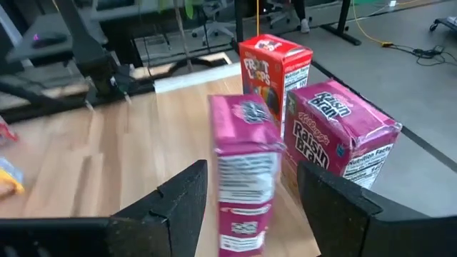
Q: How far am I from the pink Raisin Bran box seen at (248, 145), measured at the fingertips?
A: Roughly 0.8 inches.
Q: offset fingertips→the red box seen at (275, 58), gripper frame, all three axes
A: 1.2 inches to the right / 1.6 inches up / 5.7 inches forward.
